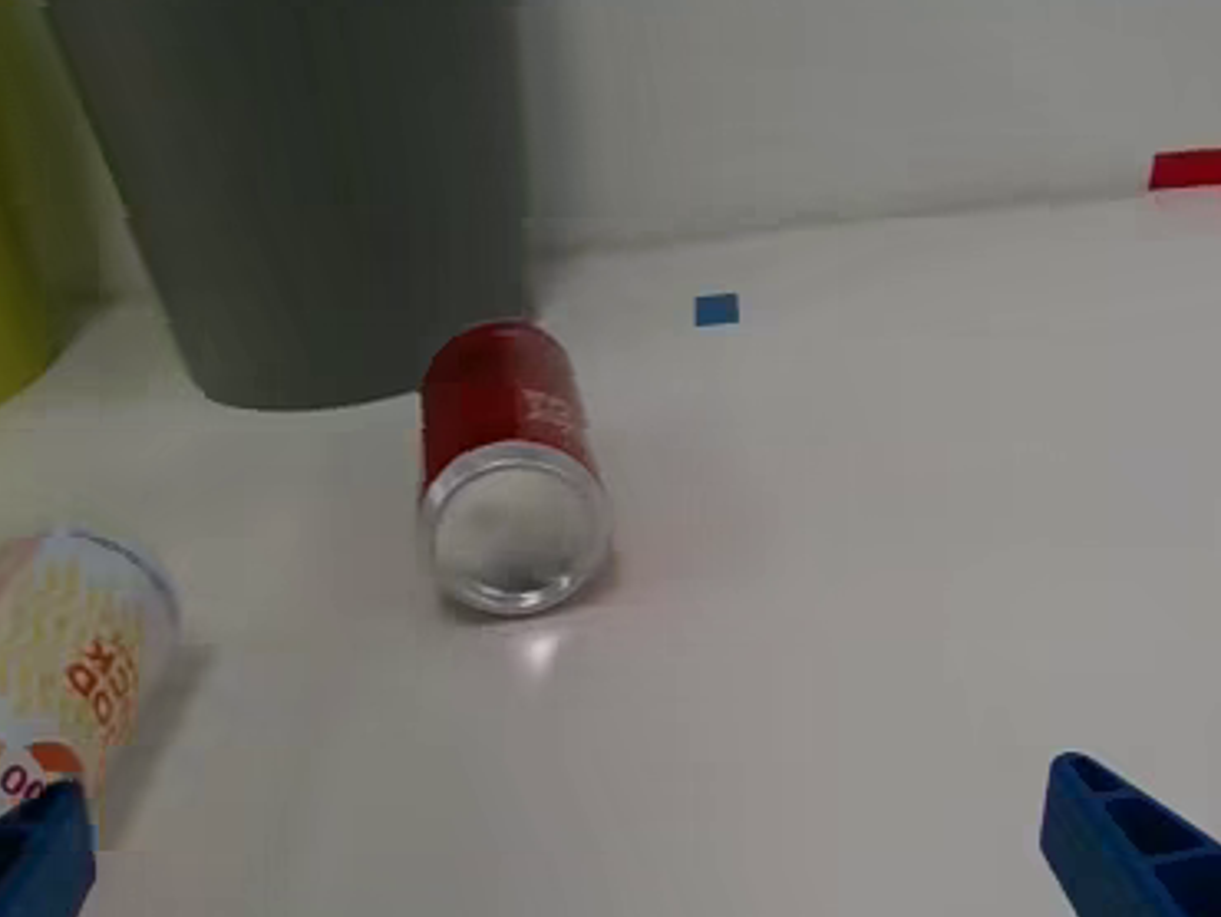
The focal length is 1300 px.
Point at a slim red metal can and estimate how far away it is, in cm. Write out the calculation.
Pixel: (513, 463)
Opposite edges: (419, 482), (592, 460)
Apparent size = sqrt((592 - 419)^2 + (482 - 460)^2) = 174 px
True size: about 4.7 cm
Depth = focal length * true size / apparent size = 1300 * 4.7 / 174 = 35.1 cm
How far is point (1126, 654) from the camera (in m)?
0.313
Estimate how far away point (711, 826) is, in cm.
27.8
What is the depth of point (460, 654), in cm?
34.9
